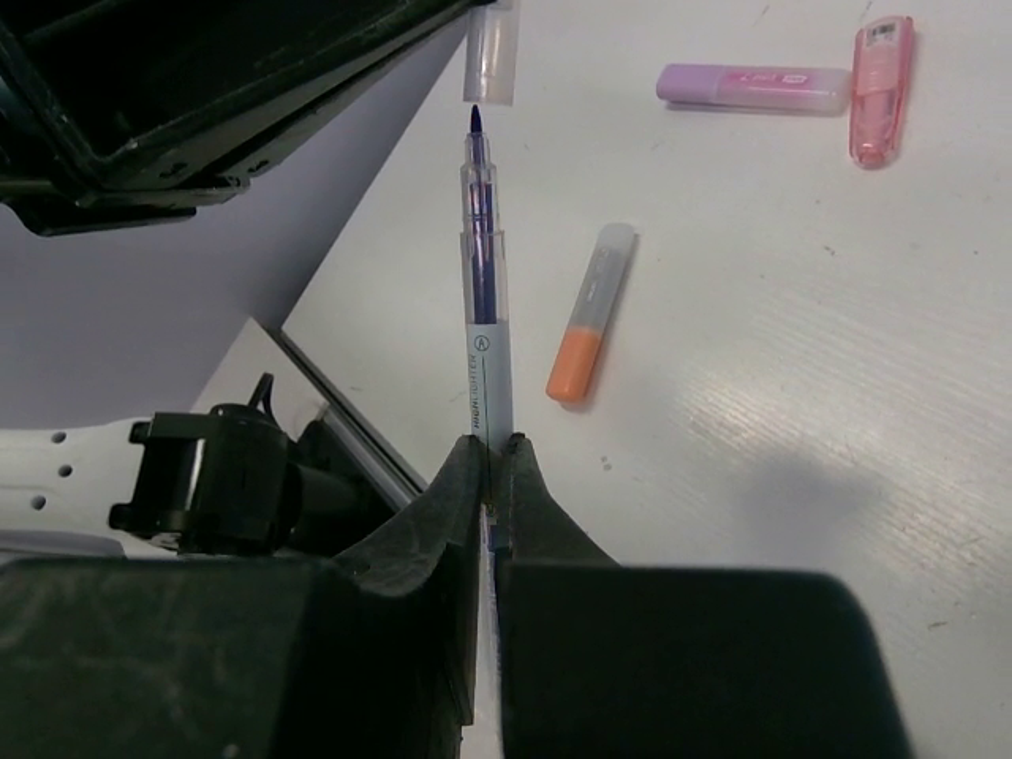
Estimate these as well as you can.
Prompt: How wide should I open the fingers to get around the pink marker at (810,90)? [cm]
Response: Approximately 2.4 cm

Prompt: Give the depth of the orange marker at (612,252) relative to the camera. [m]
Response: Approximately 0.384 m

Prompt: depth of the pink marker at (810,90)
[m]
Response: Approximately 0.336 m

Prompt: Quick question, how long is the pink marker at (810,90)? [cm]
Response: Approximately 11.6 cm

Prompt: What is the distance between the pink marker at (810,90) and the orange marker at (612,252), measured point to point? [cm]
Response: Approximately 13.8 cm

